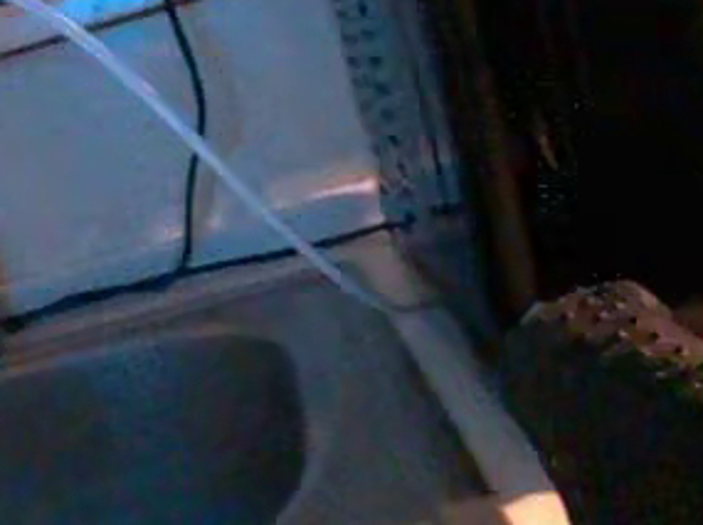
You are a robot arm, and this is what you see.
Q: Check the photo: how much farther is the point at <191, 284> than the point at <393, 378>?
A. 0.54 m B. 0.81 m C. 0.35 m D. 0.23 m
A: D
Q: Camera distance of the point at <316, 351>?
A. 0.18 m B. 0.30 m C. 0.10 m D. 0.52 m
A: D
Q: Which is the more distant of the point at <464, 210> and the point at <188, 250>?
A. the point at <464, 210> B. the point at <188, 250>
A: B
